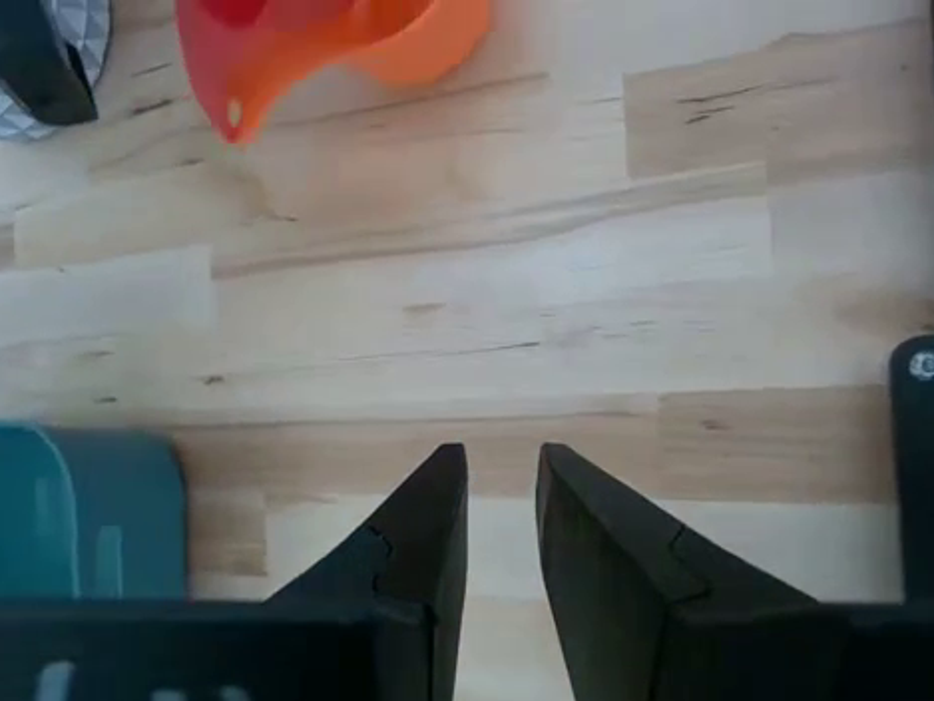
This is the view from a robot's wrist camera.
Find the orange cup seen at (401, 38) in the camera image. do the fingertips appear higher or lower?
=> lower
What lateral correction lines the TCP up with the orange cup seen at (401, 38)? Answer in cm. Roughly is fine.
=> left 3
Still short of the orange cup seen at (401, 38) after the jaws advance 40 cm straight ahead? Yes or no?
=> no
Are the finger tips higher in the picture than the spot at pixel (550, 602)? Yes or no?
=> yes
